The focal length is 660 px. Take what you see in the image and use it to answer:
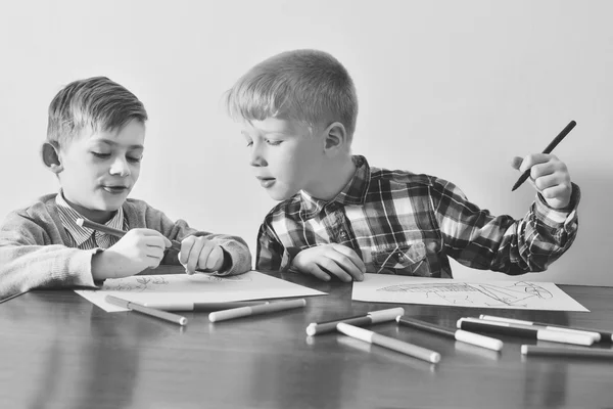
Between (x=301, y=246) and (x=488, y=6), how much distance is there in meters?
0.53

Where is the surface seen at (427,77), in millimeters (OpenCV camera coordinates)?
(218, -229, 1191)

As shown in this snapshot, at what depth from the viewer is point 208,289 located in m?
0.77

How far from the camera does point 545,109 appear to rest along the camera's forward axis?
1.16 metres

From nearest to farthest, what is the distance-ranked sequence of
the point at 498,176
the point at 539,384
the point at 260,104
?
1. the point at 539,384
2. the point at 260,104
3. the point at 498,176

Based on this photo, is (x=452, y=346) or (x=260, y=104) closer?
(x=452, y=346)

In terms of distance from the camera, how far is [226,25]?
1.25m

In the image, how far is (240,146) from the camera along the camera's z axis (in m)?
1.28

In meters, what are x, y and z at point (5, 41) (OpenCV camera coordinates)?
(-0.60, -0.32, 1.32)

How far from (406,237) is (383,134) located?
22cm

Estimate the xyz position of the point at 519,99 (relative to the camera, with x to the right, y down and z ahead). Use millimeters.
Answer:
(375, -184, 1166)

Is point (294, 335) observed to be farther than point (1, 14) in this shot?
No

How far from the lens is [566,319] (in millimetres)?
654

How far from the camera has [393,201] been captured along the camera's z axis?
1.13 meters

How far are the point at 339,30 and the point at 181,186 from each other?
43 centimetres

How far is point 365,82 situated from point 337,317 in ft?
2.18

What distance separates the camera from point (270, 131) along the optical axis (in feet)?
3.25

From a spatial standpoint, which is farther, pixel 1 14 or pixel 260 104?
pixel 1 14

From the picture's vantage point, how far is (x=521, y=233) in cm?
104

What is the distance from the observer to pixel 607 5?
3.73 ft

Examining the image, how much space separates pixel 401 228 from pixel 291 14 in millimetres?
450

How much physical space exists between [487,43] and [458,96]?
0.10 m

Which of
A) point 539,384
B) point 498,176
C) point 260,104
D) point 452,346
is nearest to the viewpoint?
point 539,384
